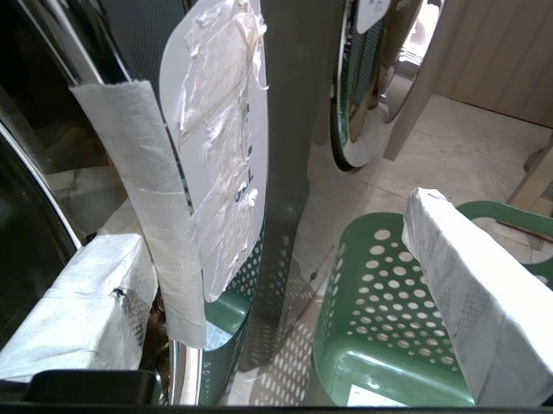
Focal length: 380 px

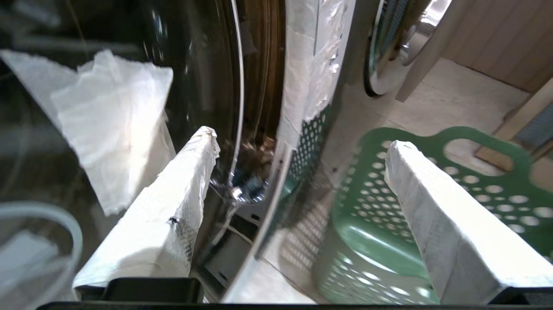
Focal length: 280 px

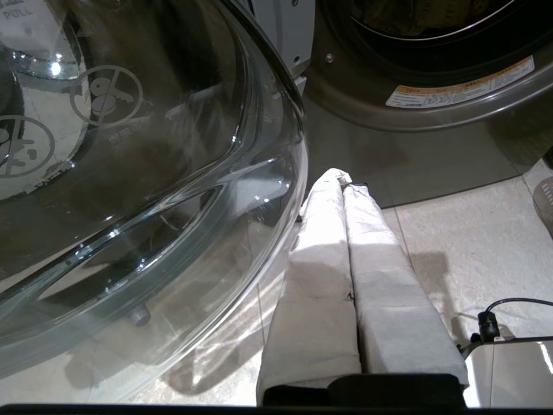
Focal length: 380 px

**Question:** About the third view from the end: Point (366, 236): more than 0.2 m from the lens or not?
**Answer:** yes

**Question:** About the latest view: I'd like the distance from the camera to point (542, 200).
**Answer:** about 0.827 m

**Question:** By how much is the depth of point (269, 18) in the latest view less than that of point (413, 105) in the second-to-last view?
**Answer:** 0.845 m

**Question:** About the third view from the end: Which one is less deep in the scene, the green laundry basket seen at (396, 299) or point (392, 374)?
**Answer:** the green laundry basket seen at (396, 299)

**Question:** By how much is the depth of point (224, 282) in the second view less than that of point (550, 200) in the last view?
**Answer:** 0.345 m

